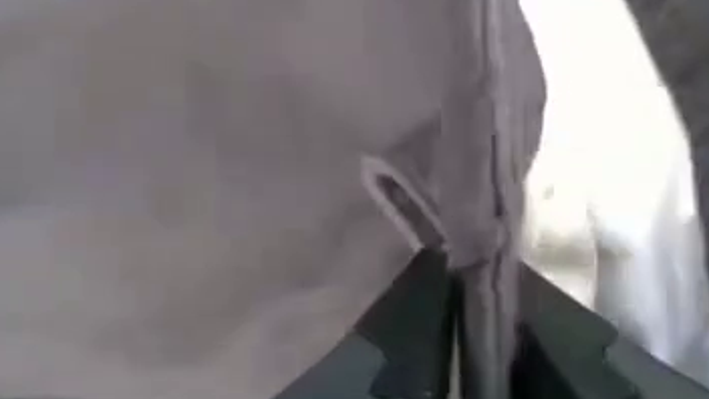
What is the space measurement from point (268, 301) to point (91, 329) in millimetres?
52

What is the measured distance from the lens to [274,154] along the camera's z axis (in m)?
0.19

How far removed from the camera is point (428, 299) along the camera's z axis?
0.273 feet

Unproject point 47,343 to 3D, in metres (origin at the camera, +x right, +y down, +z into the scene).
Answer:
(-0.087, 0.041, 0.192)

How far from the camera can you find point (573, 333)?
7.3 cm

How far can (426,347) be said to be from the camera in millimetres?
71

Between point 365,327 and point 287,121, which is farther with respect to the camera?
point 287,121

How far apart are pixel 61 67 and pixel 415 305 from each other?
0.495 feet

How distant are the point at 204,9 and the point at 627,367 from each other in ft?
0.51

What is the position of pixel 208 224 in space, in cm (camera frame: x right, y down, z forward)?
(-4.2, 0.7, 19.1)

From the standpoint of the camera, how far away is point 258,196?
7.43 inches

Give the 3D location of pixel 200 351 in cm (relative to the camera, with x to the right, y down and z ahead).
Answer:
(-4.4, 4.3, 19.0)

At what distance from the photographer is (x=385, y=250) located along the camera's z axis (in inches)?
7.12

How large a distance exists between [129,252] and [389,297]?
12.9 centimetres

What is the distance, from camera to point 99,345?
19.2cm

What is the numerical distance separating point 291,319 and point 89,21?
0.10 metres

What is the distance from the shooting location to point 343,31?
17.8 cm

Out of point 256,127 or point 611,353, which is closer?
point 611,353

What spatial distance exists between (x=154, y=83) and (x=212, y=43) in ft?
0.07

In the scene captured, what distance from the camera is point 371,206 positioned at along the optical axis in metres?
0.18
